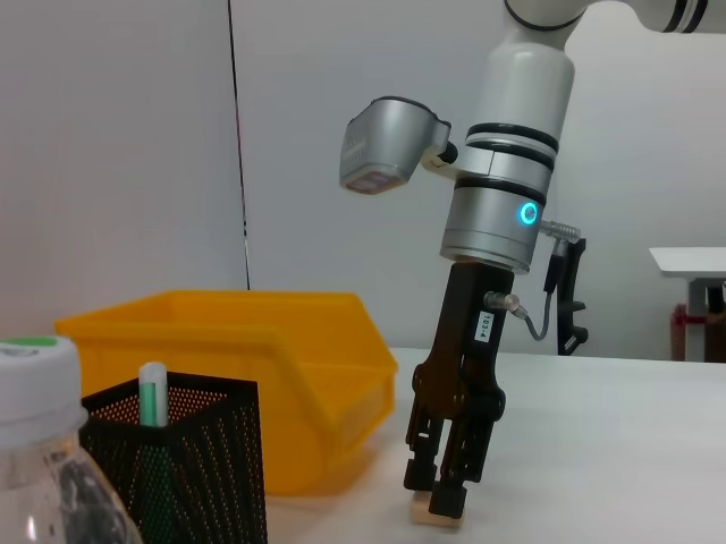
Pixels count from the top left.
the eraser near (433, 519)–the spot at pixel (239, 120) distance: 619mm
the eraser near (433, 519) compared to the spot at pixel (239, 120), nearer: the eraser near (433, 519)
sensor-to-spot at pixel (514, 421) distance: 592mm
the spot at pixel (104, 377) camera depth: 507mm
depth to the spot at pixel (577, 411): 606mm
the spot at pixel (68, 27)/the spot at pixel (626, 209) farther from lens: the spot at pixel (626, 209)
